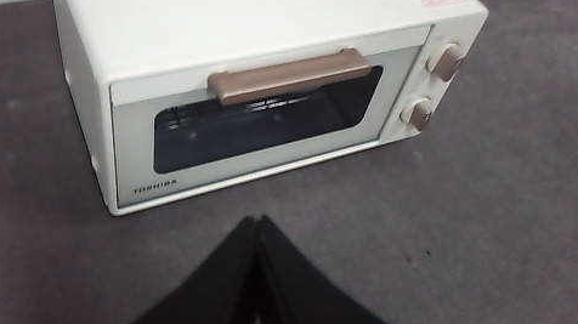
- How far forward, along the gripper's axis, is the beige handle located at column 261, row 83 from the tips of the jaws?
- 29.2 centimetres
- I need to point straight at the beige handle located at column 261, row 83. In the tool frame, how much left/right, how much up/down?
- Right: 0.5 centimetres and down: 4.7 centimetres
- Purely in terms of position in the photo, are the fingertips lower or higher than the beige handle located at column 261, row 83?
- Lower
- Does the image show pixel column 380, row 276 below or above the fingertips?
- Below
